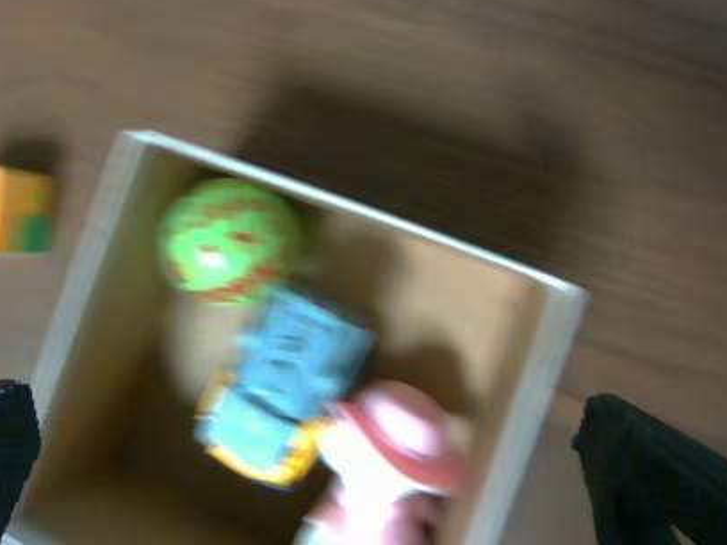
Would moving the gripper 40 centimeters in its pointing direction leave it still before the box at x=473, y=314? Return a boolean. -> False
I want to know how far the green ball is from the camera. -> Estimated at 26.9 centimeters.
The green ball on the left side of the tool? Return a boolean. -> True
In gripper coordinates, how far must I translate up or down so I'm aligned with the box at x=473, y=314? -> It's 10.1 centimeters down in the gripper's frame.
